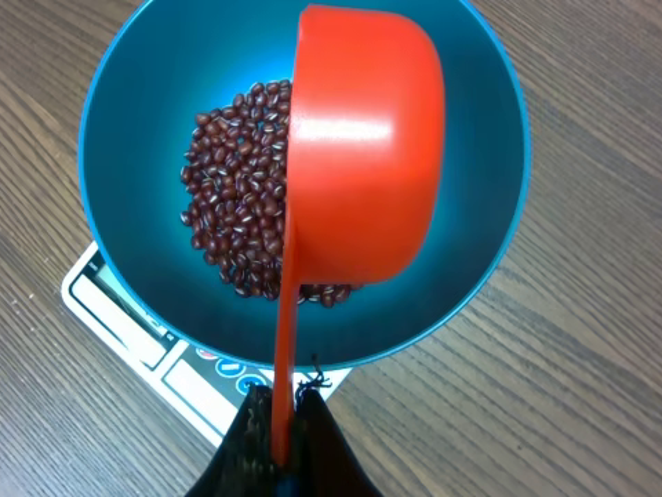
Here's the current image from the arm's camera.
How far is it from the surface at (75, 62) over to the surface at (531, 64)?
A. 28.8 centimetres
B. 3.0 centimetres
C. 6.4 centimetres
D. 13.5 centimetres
A
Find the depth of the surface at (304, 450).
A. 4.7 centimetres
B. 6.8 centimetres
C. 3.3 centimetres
B
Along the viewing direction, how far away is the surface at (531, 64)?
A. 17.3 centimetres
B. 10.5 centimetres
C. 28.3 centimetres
C
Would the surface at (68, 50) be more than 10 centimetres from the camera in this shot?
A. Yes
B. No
A
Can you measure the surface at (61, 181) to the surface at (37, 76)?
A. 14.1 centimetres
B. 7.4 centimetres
B
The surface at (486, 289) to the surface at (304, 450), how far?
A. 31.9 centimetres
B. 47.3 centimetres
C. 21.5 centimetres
C
